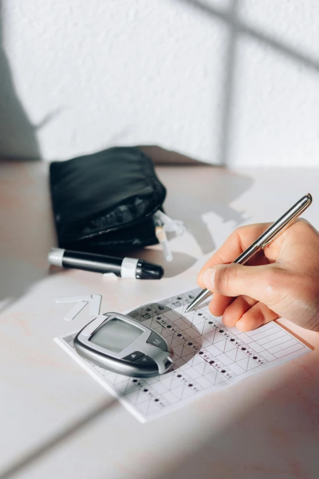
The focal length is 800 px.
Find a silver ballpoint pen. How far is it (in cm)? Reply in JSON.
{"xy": [262, 241], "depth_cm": 64.3}
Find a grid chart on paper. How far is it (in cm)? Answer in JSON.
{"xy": [197, 356], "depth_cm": 60.9}
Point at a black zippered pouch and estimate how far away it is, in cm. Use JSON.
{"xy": [106, 200], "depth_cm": 78.1}
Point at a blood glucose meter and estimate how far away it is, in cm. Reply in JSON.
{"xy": [123, 347], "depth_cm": 59.4}
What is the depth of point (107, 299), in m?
0.689
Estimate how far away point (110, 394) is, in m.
0.574
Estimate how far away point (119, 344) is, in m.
0.597
